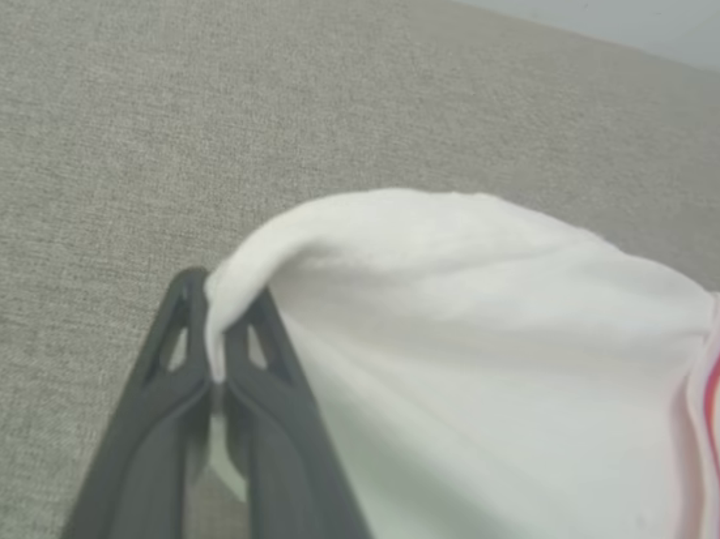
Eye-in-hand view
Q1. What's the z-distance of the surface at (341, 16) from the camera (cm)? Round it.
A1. Maybe 35 centimetres.

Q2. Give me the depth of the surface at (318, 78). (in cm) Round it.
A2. It's 29 centimetres away.

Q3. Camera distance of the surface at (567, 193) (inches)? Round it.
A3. Roughly 11 inches from the viewpoint.

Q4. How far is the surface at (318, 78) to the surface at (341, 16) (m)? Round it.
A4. approx 0.08 metres

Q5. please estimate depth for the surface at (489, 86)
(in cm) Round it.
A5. Approximately 33 centimetres.

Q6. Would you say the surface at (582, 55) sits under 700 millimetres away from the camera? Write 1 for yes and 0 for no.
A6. 1

